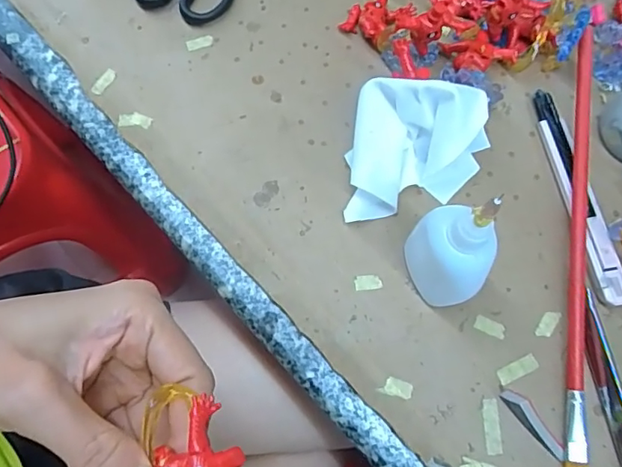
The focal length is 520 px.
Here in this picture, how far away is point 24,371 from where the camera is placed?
6.79 inches

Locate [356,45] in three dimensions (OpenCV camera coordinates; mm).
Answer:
(29, -122, 334)

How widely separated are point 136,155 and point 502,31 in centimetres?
24.1

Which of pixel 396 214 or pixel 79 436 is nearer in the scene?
pixel 79 436

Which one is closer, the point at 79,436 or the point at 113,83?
the point at 79,436

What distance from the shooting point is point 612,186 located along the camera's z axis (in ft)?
1.03

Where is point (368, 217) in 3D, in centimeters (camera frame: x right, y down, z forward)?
(3.2, -0.9, 29.4)

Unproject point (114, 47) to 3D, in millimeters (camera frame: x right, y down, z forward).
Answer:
(-125, -119, 329)

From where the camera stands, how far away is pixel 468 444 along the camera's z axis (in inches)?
10.36

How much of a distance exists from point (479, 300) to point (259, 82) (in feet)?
0.60

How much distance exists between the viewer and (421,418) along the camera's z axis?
26.7cm

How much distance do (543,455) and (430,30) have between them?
0.761 ft

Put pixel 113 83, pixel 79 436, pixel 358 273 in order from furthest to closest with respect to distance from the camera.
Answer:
pixel 113 83
pixel 358 273
pixel 79 436

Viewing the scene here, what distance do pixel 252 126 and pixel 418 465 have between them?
20.7 cm

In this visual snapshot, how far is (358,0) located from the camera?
0.34 meters

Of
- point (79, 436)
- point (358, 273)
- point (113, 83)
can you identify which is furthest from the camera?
point (113, 83)

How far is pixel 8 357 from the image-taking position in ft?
0.58

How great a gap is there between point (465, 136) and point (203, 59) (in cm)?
16.9

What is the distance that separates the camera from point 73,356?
19.2cm

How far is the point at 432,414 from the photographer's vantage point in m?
0.27

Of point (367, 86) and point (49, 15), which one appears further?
point (49, 15)

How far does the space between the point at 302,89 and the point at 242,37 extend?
0.180 ft

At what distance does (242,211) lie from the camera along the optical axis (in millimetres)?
296
